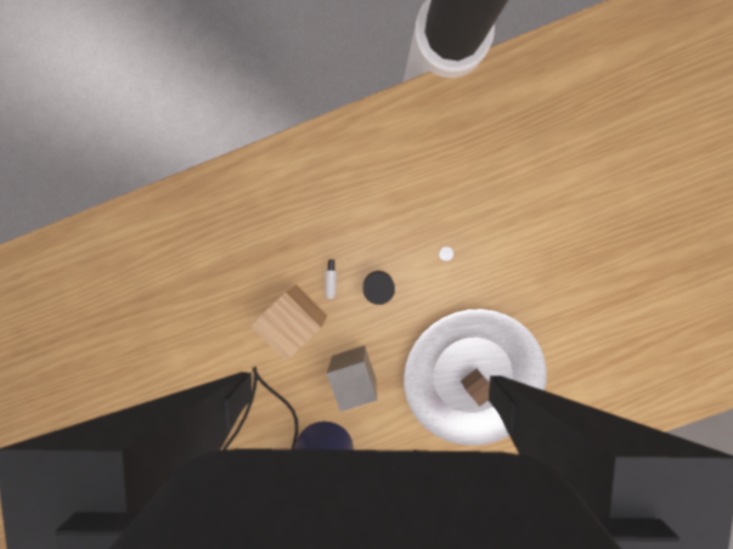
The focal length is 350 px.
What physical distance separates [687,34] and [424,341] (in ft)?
1.58

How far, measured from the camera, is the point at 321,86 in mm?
1010

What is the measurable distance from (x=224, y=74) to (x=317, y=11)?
31.8 centimetres

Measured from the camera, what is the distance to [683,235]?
43.8 cm

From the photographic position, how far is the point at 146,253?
45.1 cm

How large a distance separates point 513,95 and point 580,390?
1.294 ft

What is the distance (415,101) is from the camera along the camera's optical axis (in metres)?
0.42

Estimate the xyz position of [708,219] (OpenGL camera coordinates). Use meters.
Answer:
(0.435, 0.069, -0.435)

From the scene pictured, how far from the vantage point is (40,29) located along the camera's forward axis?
3.293 feet

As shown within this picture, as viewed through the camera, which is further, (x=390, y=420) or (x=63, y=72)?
(x=63, y=72)

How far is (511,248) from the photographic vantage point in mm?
443

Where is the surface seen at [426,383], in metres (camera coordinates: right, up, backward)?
(0.079, -0.145, -0.458)

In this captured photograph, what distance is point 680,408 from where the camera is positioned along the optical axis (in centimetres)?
46.7

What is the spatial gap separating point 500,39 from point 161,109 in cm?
99.2

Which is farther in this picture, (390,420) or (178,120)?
(178,120)

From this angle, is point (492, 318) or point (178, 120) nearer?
point (492, 318)

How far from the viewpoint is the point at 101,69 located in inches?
39.93
